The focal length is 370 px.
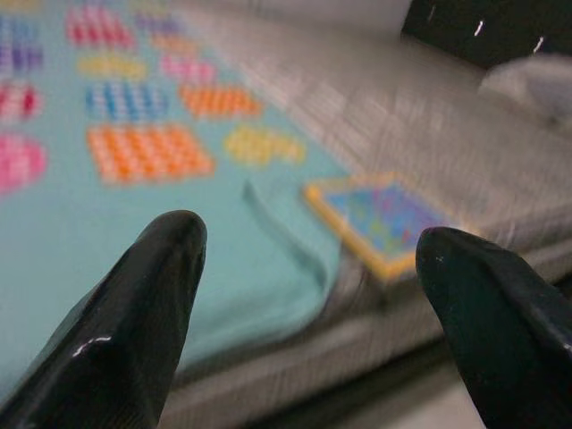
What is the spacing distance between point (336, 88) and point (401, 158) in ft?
1.081

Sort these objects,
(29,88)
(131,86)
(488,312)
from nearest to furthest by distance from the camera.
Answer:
(488,312)
(29,88)
(131,86)

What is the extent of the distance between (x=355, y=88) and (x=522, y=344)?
94.3 centimetres

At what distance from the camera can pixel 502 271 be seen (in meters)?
0.070

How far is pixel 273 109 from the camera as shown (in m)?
0.682

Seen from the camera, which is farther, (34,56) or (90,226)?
(34,56)

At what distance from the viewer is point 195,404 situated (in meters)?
0.310

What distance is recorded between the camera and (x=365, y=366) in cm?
49.3

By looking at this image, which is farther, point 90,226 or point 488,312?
point 90,226

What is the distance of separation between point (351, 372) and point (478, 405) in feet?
1.454

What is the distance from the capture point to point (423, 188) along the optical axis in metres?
0.569

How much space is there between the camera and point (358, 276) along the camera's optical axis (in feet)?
1.208

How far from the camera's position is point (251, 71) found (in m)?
0.839

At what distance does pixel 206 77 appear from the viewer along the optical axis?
2.438 feet

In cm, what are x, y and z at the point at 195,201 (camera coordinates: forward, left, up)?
(40.4, 10.5, 1.4)

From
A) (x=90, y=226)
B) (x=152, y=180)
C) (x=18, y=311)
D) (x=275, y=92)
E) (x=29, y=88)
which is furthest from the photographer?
(x=275, y=92)

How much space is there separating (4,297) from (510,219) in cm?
62.1

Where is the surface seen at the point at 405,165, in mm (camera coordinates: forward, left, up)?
(621, -198, 83)

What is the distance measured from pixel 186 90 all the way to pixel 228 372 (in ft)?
1.720

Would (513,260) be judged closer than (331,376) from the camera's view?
Yes

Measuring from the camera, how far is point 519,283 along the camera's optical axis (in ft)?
0.219

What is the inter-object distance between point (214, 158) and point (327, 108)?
35.3 cm

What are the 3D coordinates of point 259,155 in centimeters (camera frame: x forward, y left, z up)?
(52.6, 4.4, 8.6)
